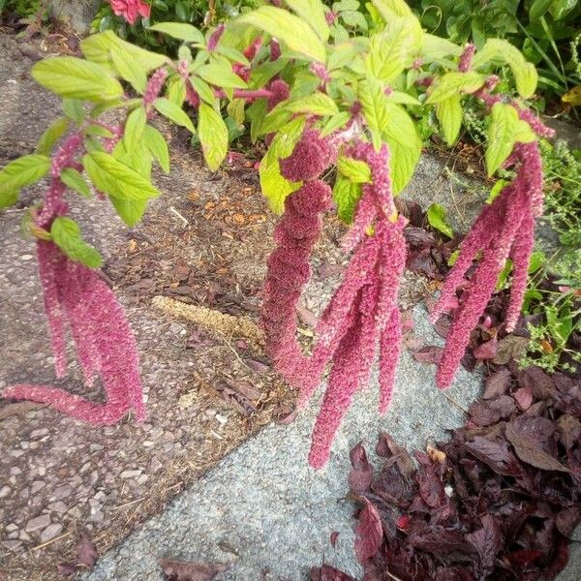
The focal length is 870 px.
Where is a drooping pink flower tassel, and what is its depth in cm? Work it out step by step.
Pixel: (496, 250)
Edges: (440, 387), (536, 143)
Size in pixels = √((536 − 440)² + (387 − 143)²) = 262 px
Real size ≈ 27.4 cm
Depth = focal length × real size ÷ size in pixels = 870 × 27.4 ÷ 262 = 91.0 cm
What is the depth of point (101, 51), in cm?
86.4
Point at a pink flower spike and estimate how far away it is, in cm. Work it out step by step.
Pixel: (389, 358)
Edges: (382, 414), (396, 307)
Size in pixels = √((396 − 382)² + (414 − 307)²) = 108 px
Real size ≈ 11.4 cm
Depth = focal length × real size ÷ size in pixels = 870 × 11.4 ÷ 108 = 91.8 cm
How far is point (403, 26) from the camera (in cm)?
83.3
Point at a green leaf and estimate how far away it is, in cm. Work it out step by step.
Pixel: (76, 78)
Edges: (32, 68), (122, 90)
Size in pixels = √((122 − 32)² + (90 − 68)²) = 93 px
Real size ≈ 8.5 cm
Depth = focal length × real size ÷ size in pixels = 870 × 8.5 ÷ 93 = 79.5 cm
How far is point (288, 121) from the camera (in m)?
0.920
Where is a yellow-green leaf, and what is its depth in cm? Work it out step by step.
Pixel: (287, 30)
Edges: (249, 12), (325, 52)
Size in pixels = √((325 − 249)² + (52 − 12)²) = 86 px
Real size ≈ 8.2 cm
Depth = focal length × real size ÷ size in pixels = 870 × 8.2 ÷ 86 = 83.0 cm
